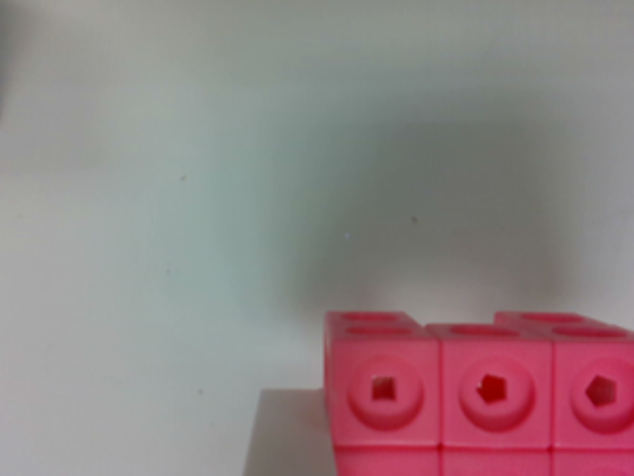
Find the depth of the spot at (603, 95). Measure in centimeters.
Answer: I'd say 18.4 cm.
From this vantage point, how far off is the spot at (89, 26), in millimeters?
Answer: I'd say 174 mm.
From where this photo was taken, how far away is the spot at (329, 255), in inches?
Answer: Approximately 7.1 in.
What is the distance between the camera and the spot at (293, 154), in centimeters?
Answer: Somewhere near 17.9 cm.
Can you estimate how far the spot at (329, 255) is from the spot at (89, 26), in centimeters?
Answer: Around 9.0 cm.
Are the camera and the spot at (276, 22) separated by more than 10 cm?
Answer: Yes.
